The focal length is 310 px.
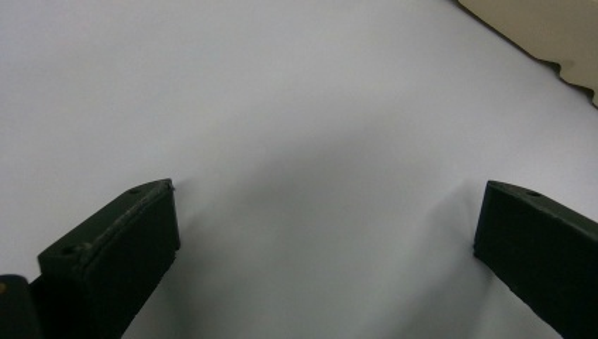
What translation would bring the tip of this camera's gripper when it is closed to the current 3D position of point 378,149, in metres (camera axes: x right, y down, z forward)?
(0.023, -0.015, 0.015)

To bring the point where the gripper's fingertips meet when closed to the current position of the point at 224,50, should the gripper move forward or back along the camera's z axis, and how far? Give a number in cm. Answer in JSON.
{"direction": "forward", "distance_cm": 3.3}

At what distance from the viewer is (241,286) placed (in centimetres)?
10.4

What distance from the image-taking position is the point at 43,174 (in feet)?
0.385

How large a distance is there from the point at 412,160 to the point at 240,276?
0.081 meters

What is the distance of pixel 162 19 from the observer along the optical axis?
0.496 ft

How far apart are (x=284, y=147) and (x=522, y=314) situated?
0.104m

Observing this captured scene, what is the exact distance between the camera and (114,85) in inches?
5.32

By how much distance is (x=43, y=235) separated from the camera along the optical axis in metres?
0.108

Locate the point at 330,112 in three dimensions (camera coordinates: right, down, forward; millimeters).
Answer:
(15, -25, 133)

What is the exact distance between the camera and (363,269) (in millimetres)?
108

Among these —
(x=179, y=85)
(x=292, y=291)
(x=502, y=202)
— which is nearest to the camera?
(x=502, y=202)

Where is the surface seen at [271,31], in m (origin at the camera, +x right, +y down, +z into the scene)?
(-0.013, -0.068, 0.151)

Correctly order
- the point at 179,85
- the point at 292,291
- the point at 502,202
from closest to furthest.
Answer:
the point at 502,202, the point at 292,291, the point at 179,85

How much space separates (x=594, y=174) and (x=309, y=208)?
119 mm

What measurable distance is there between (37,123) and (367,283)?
147 millimetres

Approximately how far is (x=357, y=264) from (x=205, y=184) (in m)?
0.064

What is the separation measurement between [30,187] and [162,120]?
0.178 feet

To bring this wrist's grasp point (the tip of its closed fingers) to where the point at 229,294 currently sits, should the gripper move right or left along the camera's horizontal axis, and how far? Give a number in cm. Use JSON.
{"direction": "left", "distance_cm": 3.4}

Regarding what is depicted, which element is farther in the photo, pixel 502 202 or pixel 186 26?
pixel 186 26

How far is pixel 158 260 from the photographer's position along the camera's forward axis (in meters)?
0.079

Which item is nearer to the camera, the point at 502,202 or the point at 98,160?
the point at 502,202

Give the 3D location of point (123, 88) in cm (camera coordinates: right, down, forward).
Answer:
(-7.7, -3.6, 13.5)

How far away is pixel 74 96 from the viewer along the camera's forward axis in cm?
13.2

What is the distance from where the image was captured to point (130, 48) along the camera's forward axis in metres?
0.144

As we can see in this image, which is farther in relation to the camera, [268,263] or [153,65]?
[153,65]

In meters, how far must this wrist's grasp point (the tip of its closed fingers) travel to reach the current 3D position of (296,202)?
0.013
